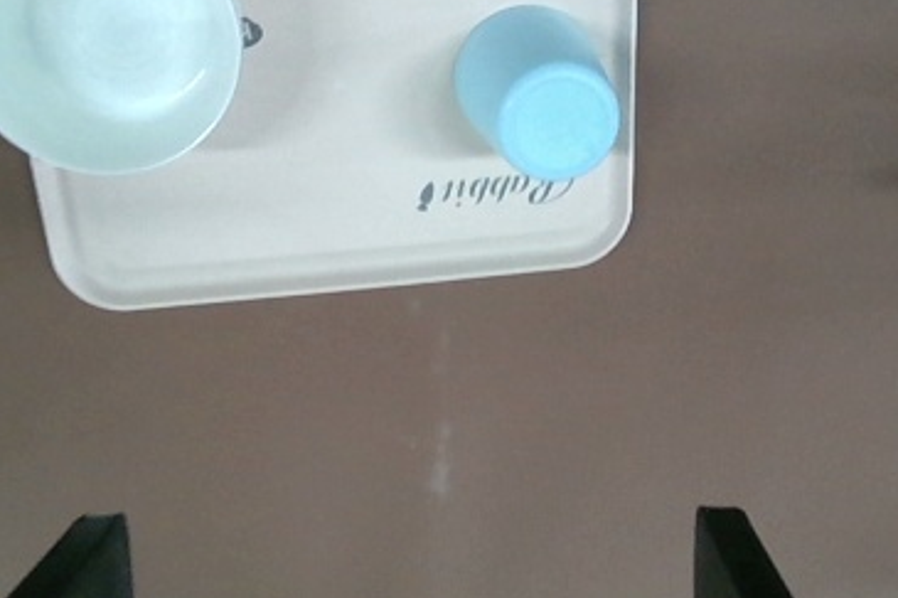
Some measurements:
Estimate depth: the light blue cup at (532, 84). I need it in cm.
About 40.9 cm.
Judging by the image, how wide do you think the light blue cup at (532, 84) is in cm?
About 6.4 cm.
